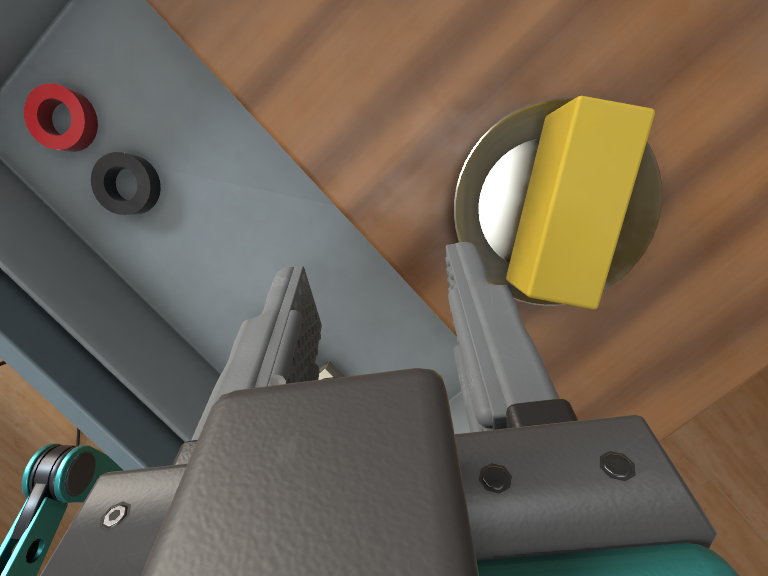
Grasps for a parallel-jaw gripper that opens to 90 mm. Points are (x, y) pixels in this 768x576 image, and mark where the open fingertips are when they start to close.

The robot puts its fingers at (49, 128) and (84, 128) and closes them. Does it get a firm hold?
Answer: No

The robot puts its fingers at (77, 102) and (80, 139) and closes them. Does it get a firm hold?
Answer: No

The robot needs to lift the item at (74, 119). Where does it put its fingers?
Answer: [[62, 161], [69, 76]]

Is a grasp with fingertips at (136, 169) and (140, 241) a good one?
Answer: No

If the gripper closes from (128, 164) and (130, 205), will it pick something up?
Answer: No

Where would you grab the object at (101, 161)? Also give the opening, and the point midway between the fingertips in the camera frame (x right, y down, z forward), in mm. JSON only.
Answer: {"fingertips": [[127, 143], [131, 225]], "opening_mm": 81, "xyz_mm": [-256, -104, 432]}

